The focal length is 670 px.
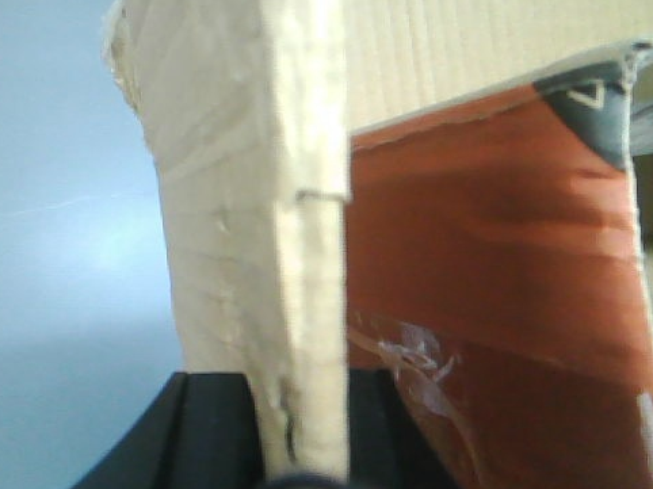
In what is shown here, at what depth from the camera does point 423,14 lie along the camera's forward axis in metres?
0.29

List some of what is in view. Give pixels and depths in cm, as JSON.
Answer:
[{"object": "cardboard box", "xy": [237, 134], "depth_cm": 10.5}]

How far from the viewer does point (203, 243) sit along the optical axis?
145 millimetres

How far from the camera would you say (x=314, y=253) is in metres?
0.09

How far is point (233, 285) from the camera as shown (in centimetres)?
11.8

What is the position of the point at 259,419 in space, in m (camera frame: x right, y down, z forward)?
(-0.010, 0.025, 0.097)

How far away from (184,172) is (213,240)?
0.03 meters

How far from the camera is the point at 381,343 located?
0.788ft

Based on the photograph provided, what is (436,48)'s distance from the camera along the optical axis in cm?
29.5

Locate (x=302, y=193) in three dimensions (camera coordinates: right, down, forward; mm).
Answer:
(-3, -7, 86)

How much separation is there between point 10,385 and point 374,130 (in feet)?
3.63

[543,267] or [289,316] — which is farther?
[543,267]

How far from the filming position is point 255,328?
10.5 cm

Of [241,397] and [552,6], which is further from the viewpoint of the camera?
[552,6]

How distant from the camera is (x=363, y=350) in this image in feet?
0.86

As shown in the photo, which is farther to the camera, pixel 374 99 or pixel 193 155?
pixel 374 99
